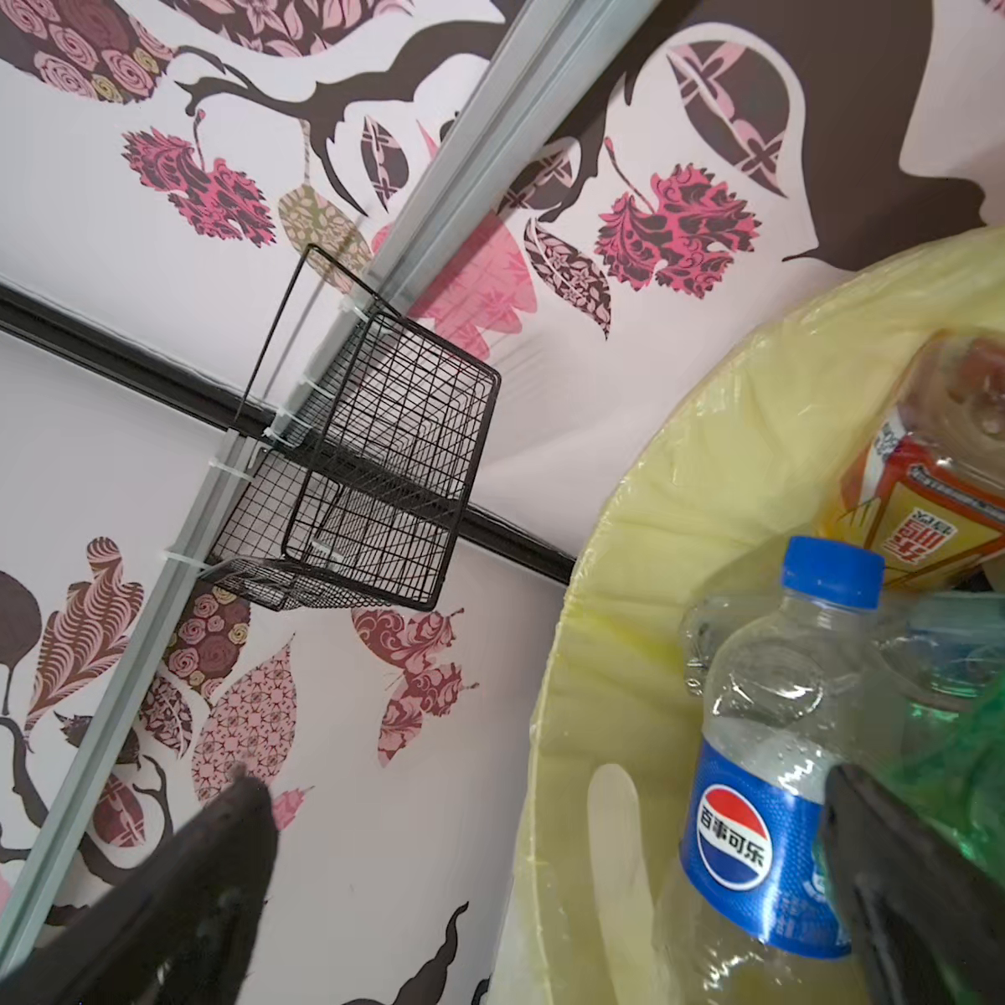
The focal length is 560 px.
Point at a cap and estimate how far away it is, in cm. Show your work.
Location: (829, 570)
Endpoints: (826, 601), (840, 541)
Size in the image = √((840 - 826)² + (601 - 541)²) = 62 px
True size ≈ 1.9 cm
Depth = focal length · true size / size in the image = 560 · 1.9 / 62 = 17.2 cm
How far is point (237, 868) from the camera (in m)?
0.08
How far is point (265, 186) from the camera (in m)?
0.33
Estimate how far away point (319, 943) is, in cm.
58.9
